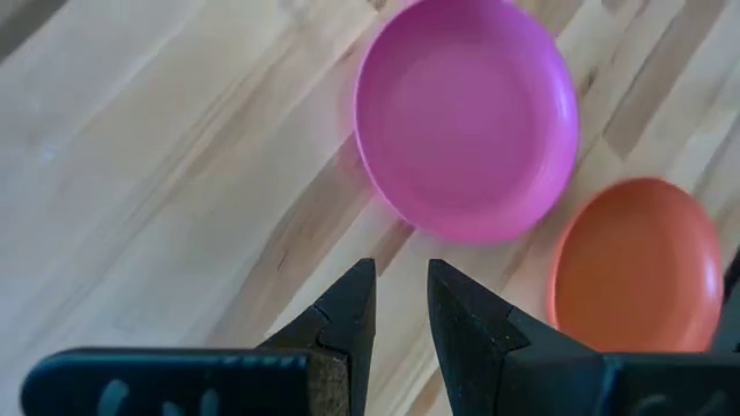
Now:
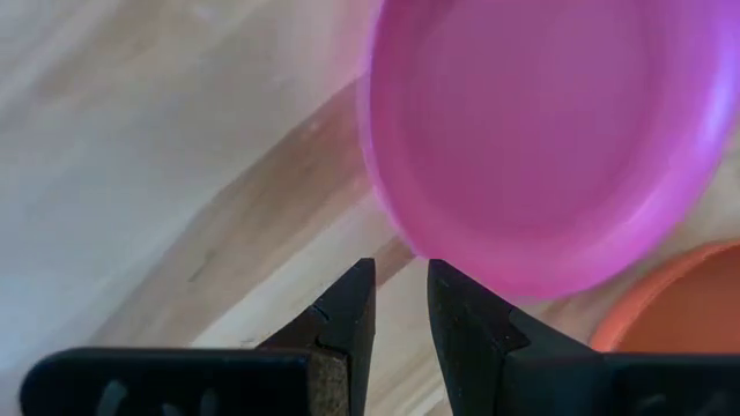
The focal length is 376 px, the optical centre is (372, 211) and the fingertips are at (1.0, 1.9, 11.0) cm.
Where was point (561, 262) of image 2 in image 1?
[504, 217]
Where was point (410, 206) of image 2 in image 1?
[401, 197]
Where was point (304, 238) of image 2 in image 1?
[340, 232]
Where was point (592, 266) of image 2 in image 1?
[524, 214]
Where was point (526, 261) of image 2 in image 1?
[483, 222]
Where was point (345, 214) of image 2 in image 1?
[361, 213]
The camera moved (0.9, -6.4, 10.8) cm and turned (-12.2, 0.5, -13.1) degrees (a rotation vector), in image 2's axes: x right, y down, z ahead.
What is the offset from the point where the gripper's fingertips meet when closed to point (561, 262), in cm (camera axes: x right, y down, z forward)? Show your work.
Match in image 1: (504, 217)
Lens distortion: small
Corrected for the turn = (504, 217) rotated by (12.2, -0.5, 13.1) degrees = (506, 167)
Disparity in y = 167 − 262 = -95 px
Pixels from centre = 167 − 211 = -44 px
Depth = (focal length × move down − pixels from centre × move ahead) ÷ disparity = (376 × (-6.4) − (-44) × 10.8) ÷ (-95) = (-2406.4 − (-475.2)) ÷ (-95) = -1931.2 ÷ (-95) = 20.3 cm
Right of the camera = (x − centre x) × depth ÷ focal length = (561 − 372) × 20.3 ÷ 376 = 10.2 cm
Down from the camera = (y − centre y) × depth ÷ focal length = (262 − 211) × 20.3 ÷ 376 = 2.8 cm
Offset = (right, down, depth) − fingertips = (10.2, 2.8, 20.3) − (1.0, 1.9, 11.0) = (9.2, 0.9, 9.3) cm
Between the fingers? no
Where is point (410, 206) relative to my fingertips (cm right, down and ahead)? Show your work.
Match in image 1: (401, 197)
Lens distortion: small
Corrected for the turn = (401, 197) rotated by (12.2, -0.5, 13.1) degrees = (410, 123)
Disparity in y = 123 − 206 = -83 px
Pixels from centre = 123 − 211 = -88 px
Depth = (focal length × move down − pixels from centre × move ahead) ÷ disparity = (376 × (-6.4) − (-88) × 10.8) ÷ (-83) = (-2406.4 − (-950.4)) ÷ (-83) = -1456 ÷ (-83) = 17.5 cm
Right of the camera = (x − centre x) × depth ÷ focal length = (410 − 372) × 17.5 ÷ 376 = 1.8 cm
Down from the camera = (y − centre y) × depth ÷ focal length = (206 − 211) × 17.5 ÷ 376 = -0.2 cm
Offset = (right, down, depth) − fingertips = (1.8, -0.2, 17.5) − (1.0, 1.9, 11.0) = (0.8, -2.1, 6.5) cm
Between the fingers? no
